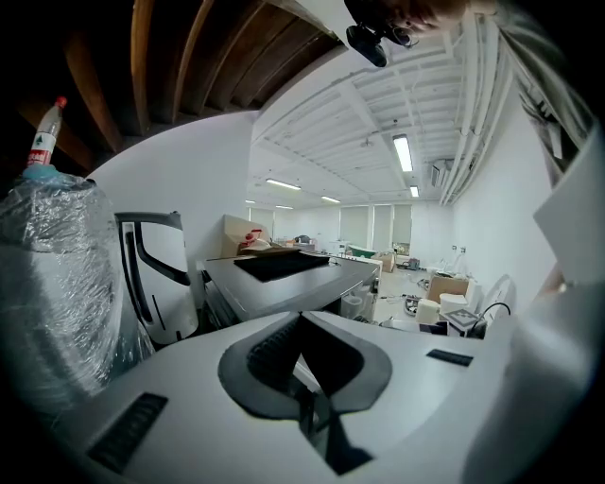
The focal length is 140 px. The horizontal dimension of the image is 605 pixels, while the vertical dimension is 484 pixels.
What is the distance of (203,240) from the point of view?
1263 millimetres

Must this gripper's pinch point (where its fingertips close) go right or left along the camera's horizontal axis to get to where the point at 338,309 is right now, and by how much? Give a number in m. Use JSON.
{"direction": "right", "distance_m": 0.078}

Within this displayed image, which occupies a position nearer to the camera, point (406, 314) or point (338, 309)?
point (338, 309)

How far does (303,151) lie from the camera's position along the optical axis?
2.618 metres

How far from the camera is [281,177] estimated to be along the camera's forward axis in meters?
3.980

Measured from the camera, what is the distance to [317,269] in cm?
49.7

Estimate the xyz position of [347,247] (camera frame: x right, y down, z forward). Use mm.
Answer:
(1996, 181, 5812)

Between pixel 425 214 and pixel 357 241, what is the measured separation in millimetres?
2751

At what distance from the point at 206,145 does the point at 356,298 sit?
1.722 meters

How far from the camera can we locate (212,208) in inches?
50.77

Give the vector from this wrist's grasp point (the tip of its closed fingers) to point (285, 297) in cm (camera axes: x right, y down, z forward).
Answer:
(-3.9, 6.0, 17.6)

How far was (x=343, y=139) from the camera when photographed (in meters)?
2.085

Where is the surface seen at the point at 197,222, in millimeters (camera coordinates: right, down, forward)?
(-986, -195, 1194)

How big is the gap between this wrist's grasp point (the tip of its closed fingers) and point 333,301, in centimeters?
18.9

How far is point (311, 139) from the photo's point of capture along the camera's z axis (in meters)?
2.175

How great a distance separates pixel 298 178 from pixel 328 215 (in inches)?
91.54

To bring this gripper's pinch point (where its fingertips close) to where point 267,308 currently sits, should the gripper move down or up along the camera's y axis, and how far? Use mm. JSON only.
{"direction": "down", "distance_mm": 64}

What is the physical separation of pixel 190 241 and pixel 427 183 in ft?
17.421

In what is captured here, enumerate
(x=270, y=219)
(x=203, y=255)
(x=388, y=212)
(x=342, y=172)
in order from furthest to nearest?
(x=270, y=219), (x=388, y=212), (x=342, y=172), (x=203, y=255)

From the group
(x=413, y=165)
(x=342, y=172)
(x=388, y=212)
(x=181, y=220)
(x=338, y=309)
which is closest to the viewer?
(x=338, y=309)

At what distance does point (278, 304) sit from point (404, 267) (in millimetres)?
6154

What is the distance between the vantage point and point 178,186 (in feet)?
3.302

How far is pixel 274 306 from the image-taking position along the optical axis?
9.66 inches

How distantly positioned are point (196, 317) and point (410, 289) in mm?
4039

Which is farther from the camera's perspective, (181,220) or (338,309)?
(181,220)

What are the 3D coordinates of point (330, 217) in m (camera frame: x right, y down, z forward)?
(1.271, -1.043, 5.809)

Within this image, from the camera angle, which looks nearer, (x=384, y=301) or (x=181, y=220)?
(x=181, y=220)
